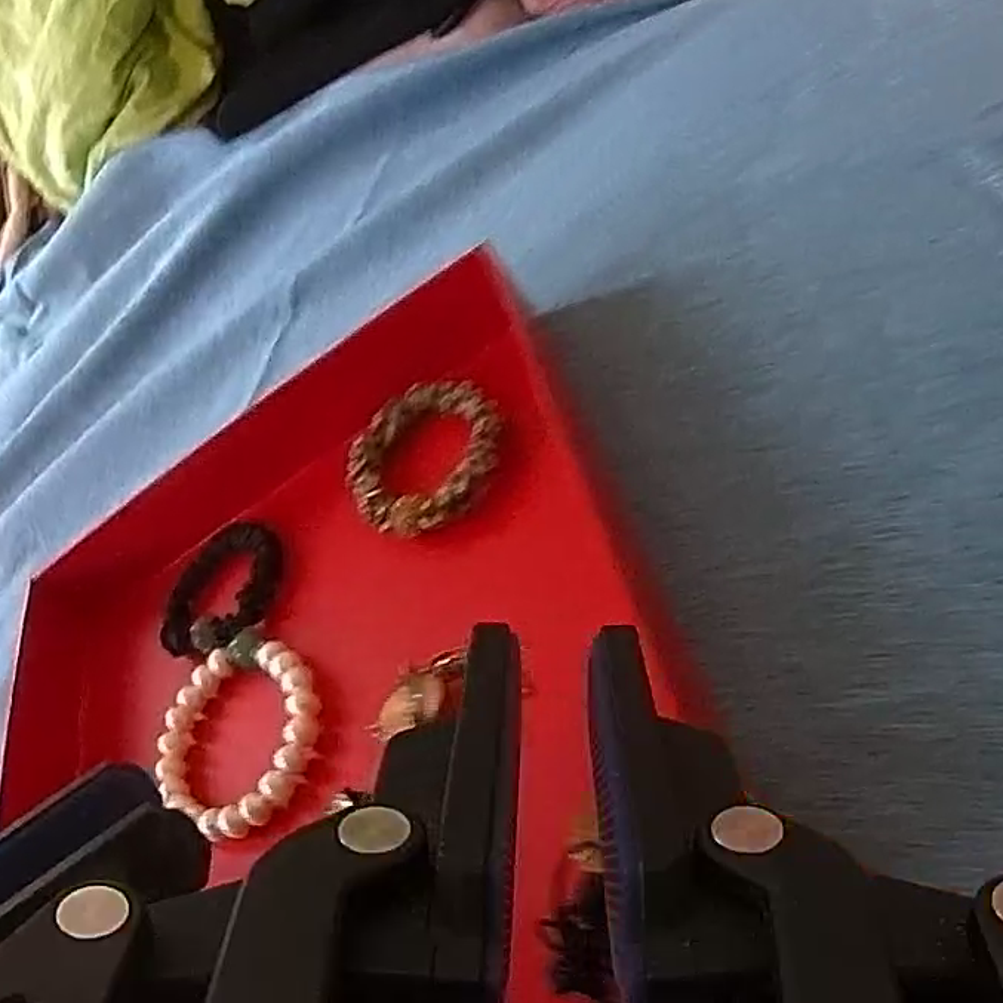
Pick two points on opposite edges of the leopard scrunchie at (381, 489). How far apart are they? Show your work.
Real size ≈ 5.5 cm
Opposite edges: (364, 519), (488, 396)
Size in pixels = √((488 - 364)² + (519 - 396)²) = 175 px
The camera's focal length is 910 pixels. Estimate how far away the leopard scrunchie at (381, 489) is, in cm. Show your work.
Distance from the camera = focal length · real size / size in pixels = 910 · 5.5 / 175 = 28.6 cm
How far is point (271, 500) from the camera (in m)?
0.328
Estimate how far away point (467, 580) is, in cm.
25.4
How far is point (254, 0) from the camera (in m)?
0.562
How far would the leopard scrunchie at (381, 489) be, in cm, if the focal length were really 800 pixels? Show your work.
Distance from the camera = focal length · real size / size in pixels = 800 · 5.5 / 175 = 25.1 cm
